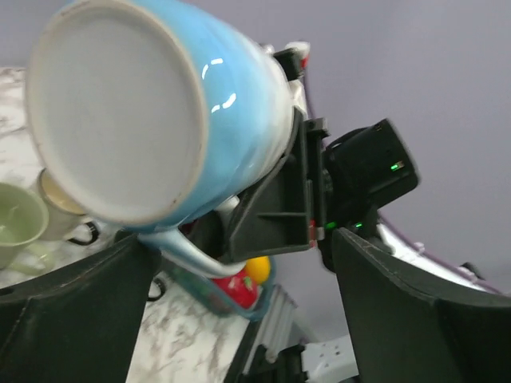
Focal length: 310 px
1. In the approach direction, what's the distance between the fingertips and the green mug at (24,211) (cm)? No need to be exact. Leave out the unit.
16
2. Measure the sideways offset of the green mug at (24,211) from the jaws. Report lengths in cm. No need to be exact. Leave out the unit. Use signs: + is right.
-30
